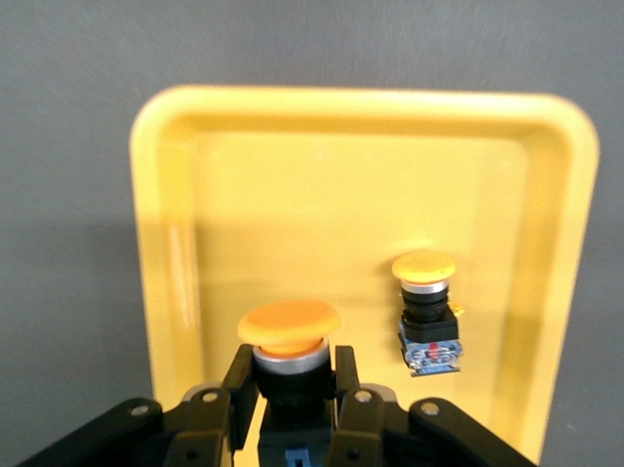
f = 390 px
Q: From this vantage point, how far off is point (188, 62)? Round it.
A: 0.24 meters.
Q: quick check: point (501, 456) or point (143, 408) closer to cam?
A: Point (501, 456).
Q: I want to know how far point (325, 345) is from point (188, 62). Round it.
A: 0.20 meters.
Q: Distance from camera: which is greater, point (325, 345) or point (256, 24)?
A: Point (256, 24).
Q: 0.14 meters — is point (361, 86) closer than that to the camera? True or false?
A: False.
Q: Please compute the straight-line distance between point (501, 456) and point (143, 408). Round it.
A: 0.10 meters.
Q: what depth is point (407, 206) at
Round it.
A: 0.26 meters.
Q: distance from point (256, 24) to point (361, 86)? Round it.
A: 0.07 meters.
